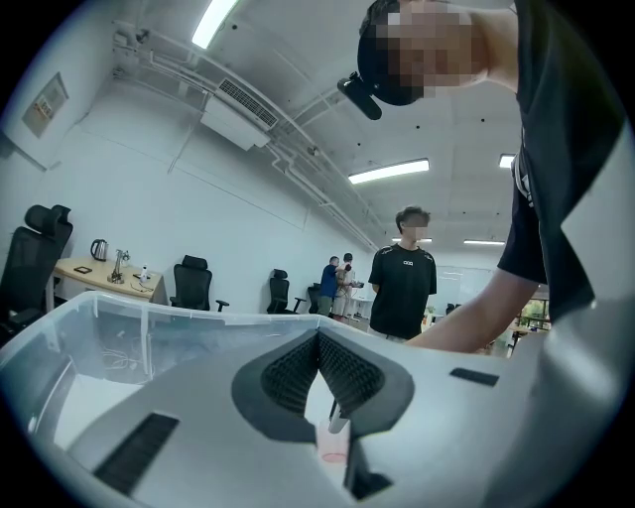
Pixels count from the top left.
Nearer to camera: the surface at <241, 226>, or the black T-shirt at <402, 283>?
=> The black T-shirt at <402, 283>.
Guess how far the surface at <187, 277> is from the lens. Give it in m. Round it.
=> 1.51 metres.
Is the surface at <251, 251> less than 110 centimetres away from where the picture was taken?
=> Nope.
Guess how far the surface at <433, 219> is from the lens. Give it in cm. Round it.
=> 411 centimetres.
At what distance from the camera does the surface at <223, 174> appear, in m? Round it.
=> 1.94 metres.
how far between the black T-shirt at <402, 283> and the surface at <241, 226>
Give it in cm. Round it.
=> 234 centimetres.
